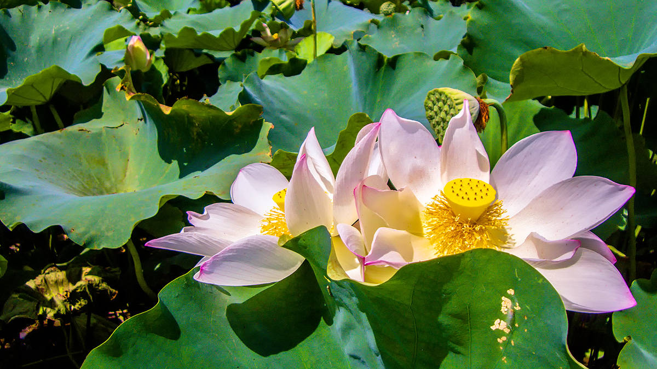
**Depth comparison between the pink-tipped petal at (570, 207) and the lotus stem at (632, 183): which is farther?**
The lotus stem

**Please check if the flower center disc at (466, 218)'s width goes beyond 0.03 meters.**
Yep

**In the real world, how wide is the yellow seed pod at (468, 197)?**
~0.041 meters

**How long is the lotus flower at (486, 211) at its longest point?**
~0.203 meters

**From the camera, how far is the yellow seed pod at (468, 197)?**
~0.484 meters

